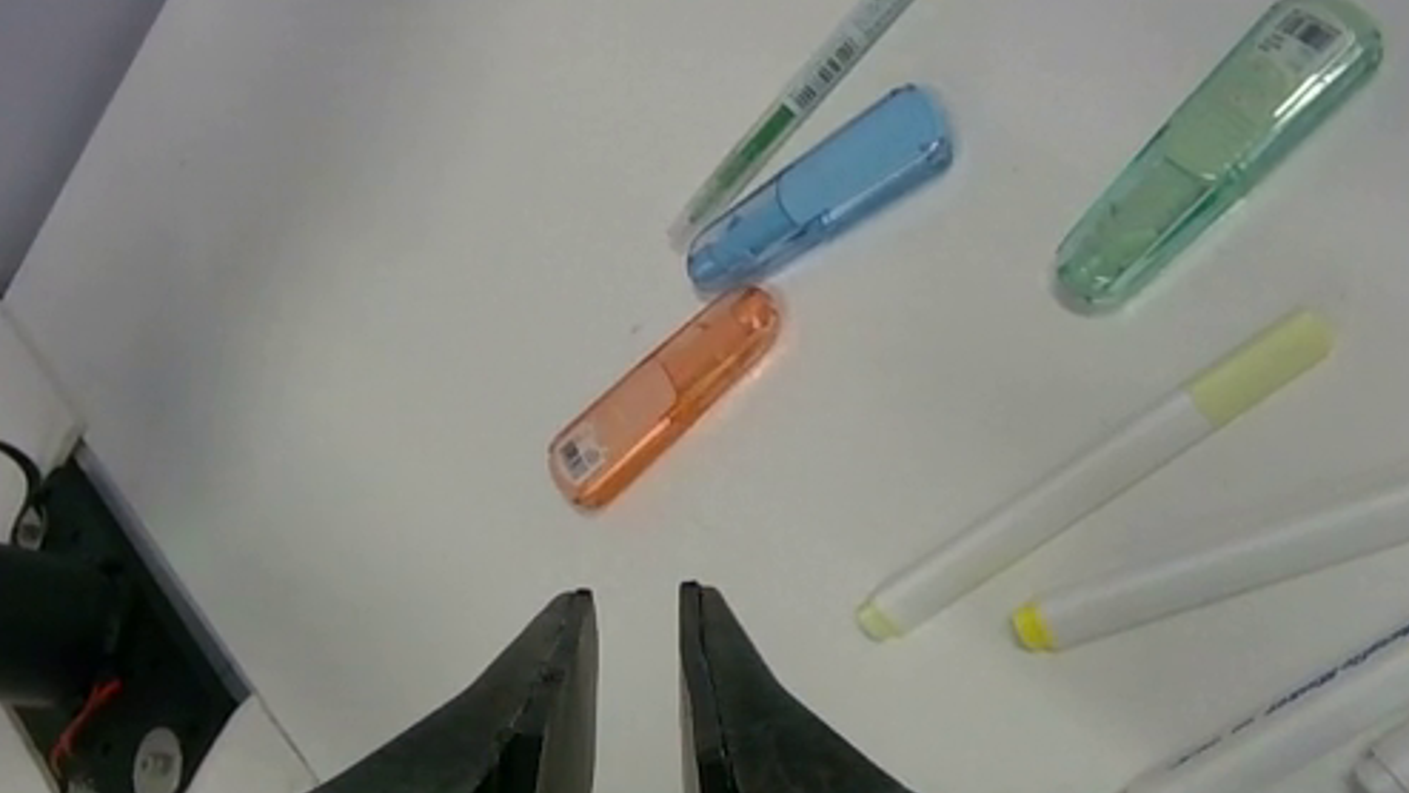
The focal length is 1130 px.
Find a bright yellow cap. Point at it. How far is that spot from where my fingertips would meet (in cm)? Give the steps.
Where the fingertips would meet: pixel (636, 612), depth ≈ 14.9 cm
Bright yellow cap: pixel (1287, 346), depth ≈ 24.3 cm
Ahead = object depth − fingertip depth = 24.3 − 14.9 = 9.4 cm
Right of the fingertips ≈ 13.8 cm
Down from the fingertips ≈ -4.5 cm
Total distance = √(ahead² + right² + down²) = √(9.4² + 13.8² + (-4.5)²) = 17.3 cm
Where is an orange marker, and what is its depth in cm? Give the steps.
Location: (680, 380)
Edge pixels: (562, 491), (768, 294)
Size in pixels = √((768 − 562)² + (491 − 294)²) = 285 px
Real size ≈ 8.5 cm
Distance from the camera = focal length × real size ÷ size in pixels = 1130 × 8.5 ÷ 285 = 33.7 cm
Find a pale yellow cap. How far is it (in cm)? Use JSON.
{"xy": [1028, 623], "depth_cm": 25.7}
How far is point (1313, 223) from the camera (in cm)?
25.2
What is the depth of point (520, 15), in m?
0.43
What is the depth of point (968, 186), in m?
0.30
